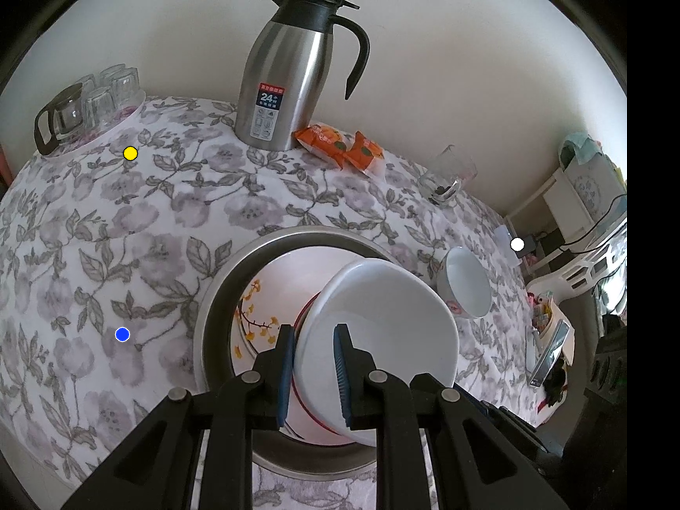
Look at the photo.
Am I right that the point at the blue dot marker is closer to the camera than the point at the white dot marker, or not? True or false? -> true
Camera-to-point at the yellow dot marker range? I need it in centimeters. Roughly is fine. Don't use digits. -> twenty-seven centimetres
